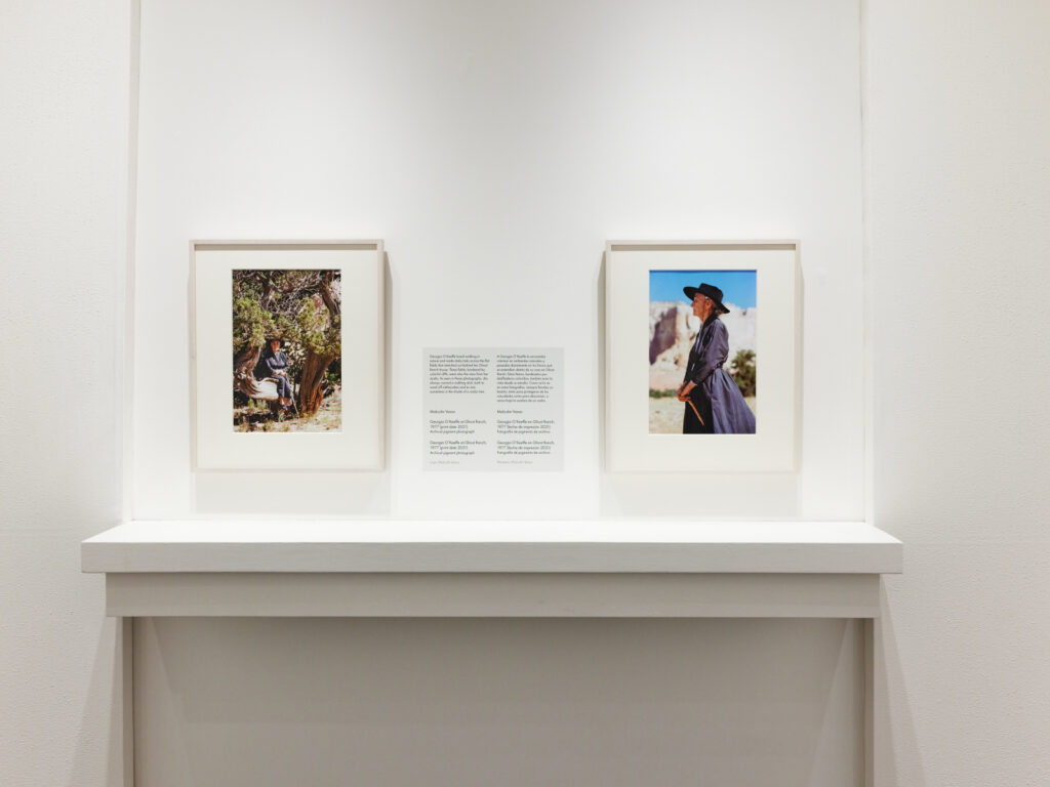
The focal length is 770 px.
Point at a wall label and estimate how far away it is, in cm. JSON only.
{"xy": [493, 408], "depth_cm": 145.4}
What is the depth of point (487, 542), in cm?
131.1
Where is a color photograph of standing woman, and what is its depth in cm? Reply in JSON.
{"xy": [711, 374], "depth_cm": 143.1}
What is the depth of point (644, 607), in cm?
132.3
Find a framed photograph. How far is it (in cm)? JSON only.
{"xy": [287, 356], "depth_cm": 143.8}
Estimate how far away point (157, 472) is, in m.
1.461
